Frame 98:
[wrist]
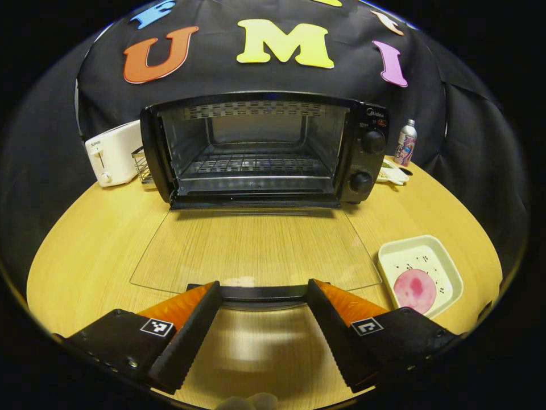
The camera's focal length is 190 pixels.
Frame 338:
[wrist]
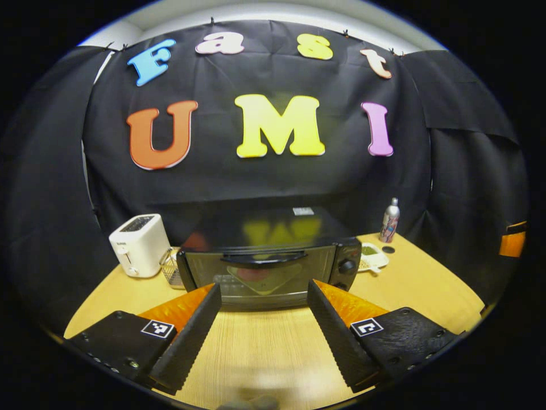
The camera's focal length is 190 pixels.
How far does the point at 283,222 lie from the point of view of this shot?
roughly 38.2cm

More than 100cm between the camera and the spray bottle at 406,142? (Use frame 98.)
no

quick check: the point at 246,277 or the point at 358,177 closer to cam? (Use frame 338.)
the point at 246,277

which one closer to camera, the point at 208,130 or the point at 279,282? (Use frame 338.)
the point at 279,282

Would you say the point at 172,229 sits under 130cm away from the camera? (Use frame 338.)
yes

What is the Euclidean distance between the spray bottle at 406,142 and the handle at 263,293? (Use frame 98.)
roughly 58.6cm

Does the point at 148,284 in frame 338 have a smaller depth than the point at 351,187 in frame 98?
no

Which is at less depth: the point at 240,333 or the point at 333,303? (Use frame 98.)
the point at 333,303

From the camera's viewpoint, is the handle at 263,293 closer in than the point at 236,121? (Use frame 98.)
yes

